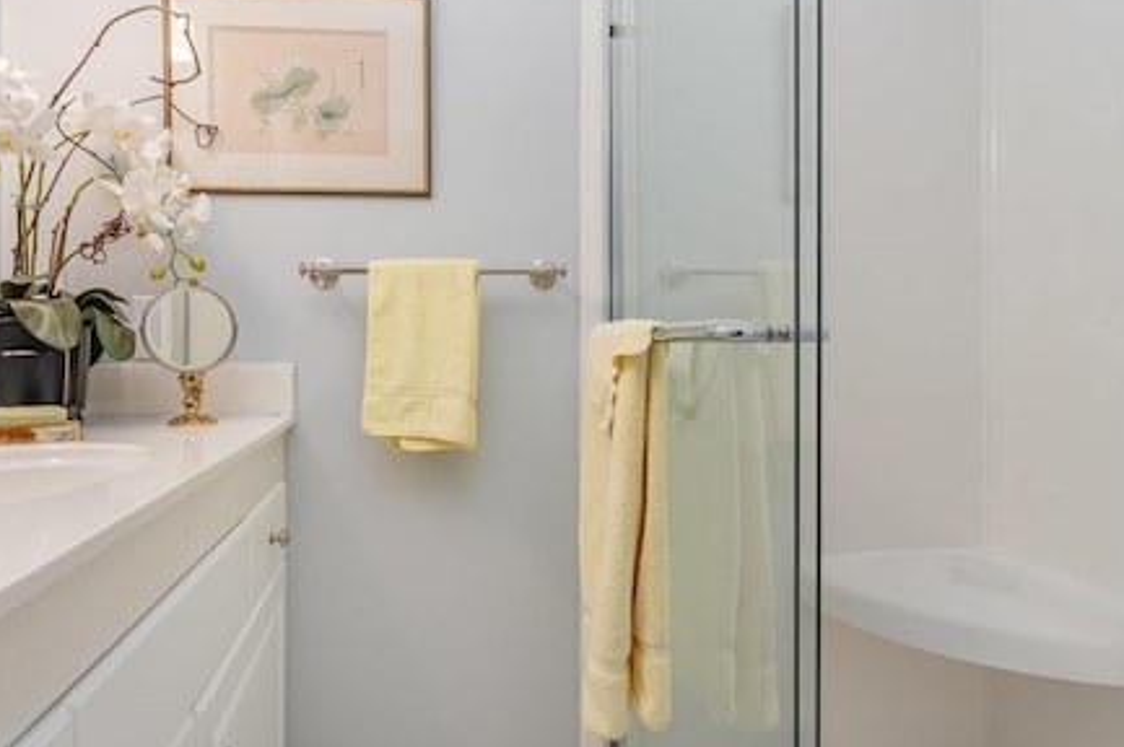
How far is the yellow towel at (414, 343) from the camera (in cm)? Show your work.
Endpoints: (424, 259), (420, 452)
Physical size: about 35.9 cm
Apparent size = sqrt((424 - 420)^2 + (452 - 259)^2) = 193 px
Focal length: about 730 px
Depth = focal length * physical size / apparent size = 730 * 35.9 / 193 = 135.8 cm
